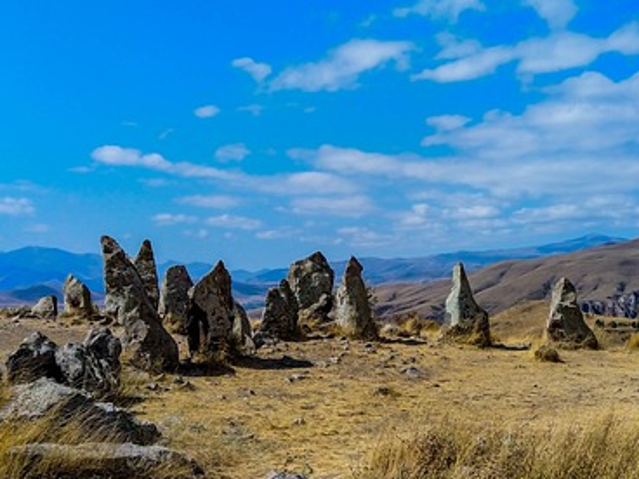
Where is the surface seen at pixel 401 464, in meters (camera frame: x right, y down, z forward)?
(0.67, 1.82, 5.51)

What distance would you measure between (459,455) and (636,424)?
5.53ft

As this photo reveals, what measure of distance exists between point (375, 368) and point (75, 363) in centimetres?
616

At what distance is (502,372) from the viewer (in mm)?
14544

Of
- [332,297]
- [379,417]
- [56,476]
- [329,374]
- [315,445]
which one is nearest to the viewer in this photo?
[56,476]

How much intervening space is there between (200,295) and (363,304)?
6050 millimetres

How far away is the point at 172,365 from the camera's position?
44.3 ft

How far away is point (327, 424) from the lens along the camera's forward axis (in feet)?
31.5

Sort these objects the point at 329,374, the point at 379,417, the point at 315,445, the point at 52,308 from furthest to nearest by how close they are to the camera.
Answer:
the point at 52,308 → the point at 329,374 → the point at 379,417 → the point at 315,445

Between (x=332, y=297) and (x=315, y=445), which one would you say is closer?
(x=315, y=445)

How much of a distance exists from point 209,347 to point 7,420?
7346 mm

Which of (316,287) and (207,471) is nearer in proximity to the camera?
(207,471)

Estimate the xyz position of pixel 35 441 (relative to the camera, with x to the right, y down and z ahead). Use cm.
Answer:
(-282, 203, 704)

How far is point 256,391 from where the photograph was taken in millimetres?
11938

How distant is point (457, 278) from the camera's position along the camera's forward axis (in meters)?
20.4

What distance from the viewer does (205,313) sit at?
14973 millimetres

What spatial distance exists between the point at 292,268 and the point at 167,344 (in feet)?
33.1

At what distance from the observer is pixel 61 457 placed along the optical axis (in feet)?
21.7

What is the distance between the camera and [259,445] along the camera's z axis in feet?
27.8

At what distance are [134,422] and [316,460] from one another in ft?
7.18

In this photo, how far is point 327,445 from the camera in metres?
8.46

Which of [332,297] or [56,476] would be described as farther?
[332,297]

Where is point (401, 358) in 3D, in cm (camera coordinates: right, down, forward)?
(191, 276, 1588)
